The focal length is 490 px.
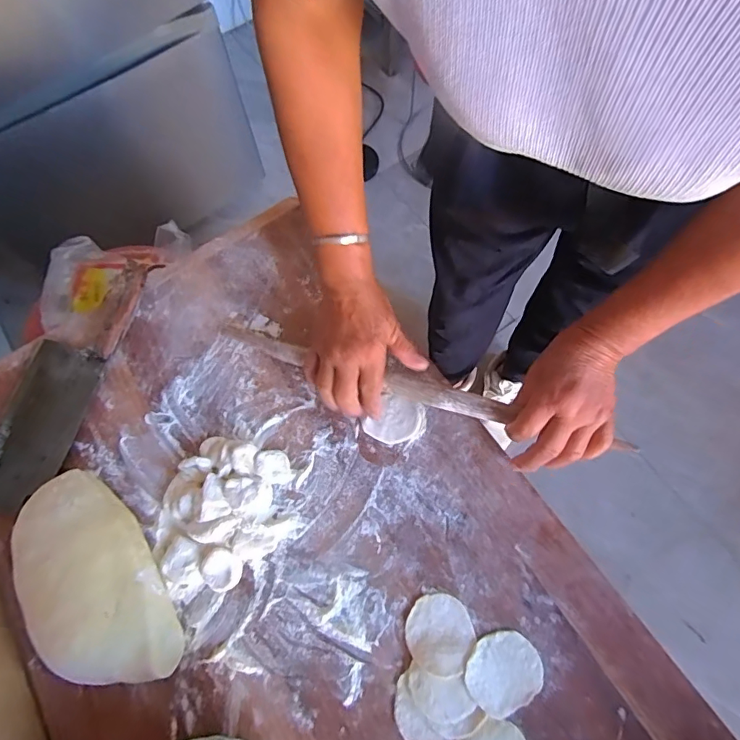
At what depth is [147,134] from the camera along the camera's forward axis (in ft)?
3.77

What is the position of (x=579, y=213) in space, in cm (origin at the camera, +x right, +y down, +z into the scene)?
(19.3, -14.4, 45.0)

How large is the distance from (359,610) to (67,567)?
26.2cm

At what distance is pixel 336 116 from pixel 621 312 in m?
0.29

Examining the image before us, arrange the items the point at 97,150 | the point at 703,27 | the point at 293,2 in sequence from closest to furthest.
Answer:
the point at 703,27
the point at 293,2
the point at 97,150

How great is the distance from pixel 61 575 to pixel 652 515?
1.08 meters

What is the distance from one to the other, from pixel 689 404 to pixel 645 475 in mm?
223

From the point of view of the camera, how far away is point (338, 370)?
0.48 metres

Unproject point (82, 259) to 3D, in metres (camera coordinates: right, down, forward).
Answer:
(-0.407, -0.156, 0.687)

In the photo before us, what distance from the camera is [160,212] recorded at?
1254mm

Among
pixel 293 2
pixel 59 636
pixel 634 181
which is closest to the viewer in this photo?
pixel 634 181

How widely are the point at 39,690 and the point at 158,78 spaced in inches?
45.75

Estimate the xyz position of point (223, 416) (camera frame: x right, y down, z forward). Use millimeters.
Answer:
(-159, 51, 527)

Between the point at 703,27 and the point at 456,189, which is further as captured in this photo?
the point at 456,189

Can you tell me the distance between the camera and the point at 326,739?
41.7 centimetres

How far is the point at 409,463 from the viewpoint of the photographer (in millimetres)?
499

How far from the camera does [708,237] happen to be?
0.36 metres

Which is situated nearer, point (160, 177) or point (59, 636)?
point (59, 636)

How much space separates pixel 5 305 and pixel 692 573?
5.633 ft

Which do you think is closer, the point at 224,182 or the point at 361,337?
the point at 361,337

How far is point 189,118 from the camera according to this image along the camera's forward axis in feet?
3.86

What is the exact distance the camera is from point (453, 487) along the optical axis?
19.22 inches

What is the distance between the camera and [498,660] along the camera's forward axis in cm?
42.9
